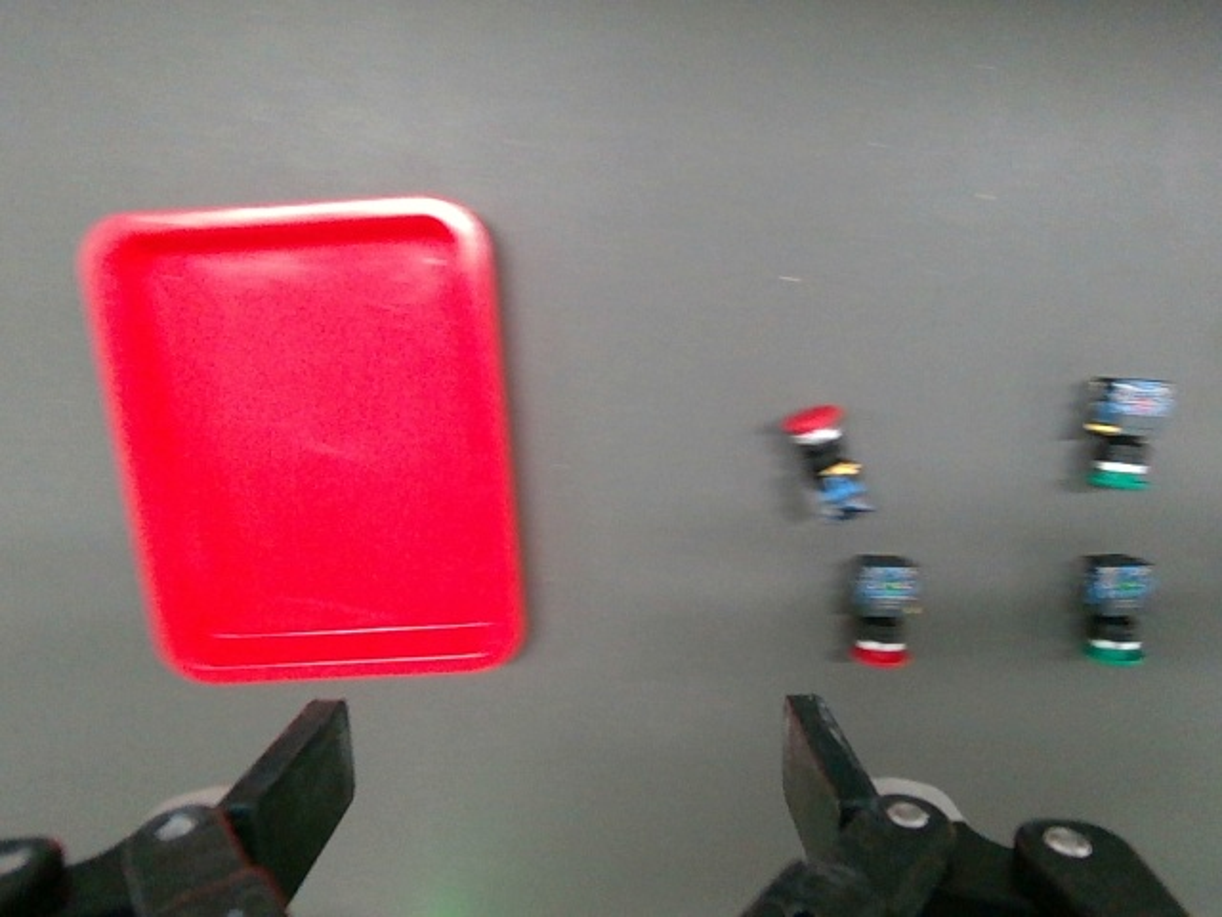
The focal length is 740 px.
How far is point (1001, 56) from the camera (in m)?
0.49
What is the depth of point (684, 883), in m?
0.61
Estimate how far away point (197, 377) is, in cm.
52.5
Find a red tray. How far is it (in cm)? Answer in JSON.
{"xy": [298, 358], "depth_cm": 52.3}
